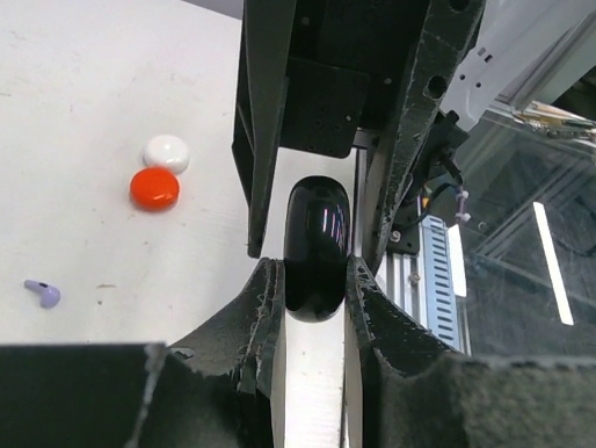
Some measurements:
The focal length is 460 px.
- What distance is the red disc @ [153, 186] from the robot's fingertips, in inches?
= 14.4
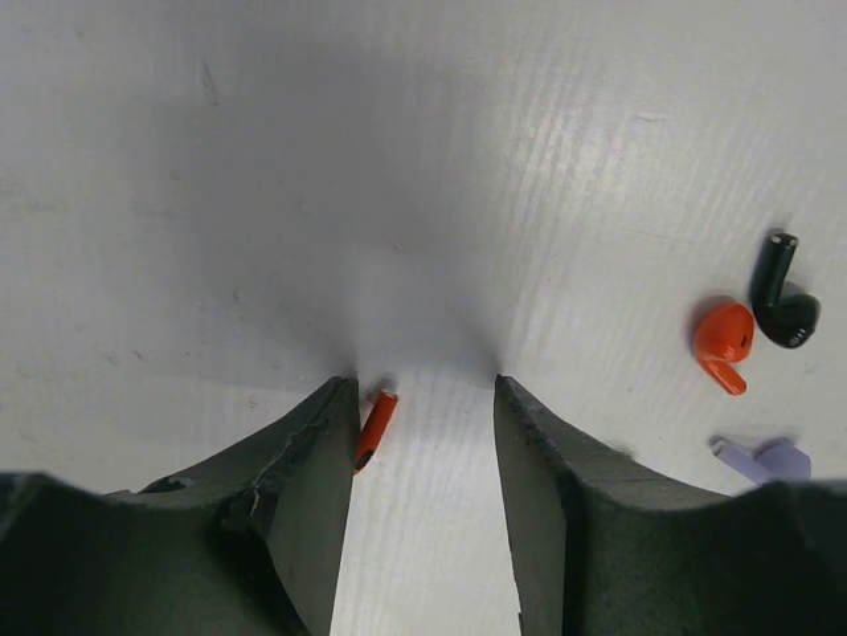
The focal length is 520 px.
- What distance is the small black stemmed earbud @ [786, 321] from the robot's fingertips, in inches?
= 3.9
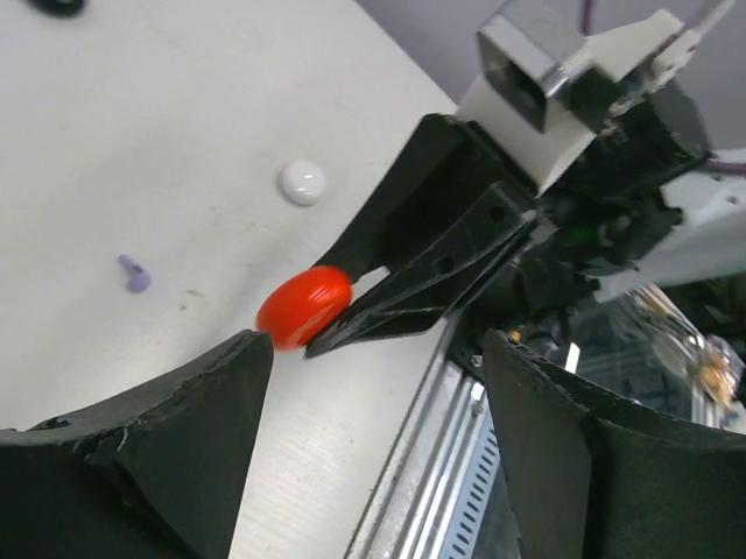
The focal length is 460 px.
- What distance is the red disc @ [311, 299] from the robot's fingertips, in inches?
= 2.5
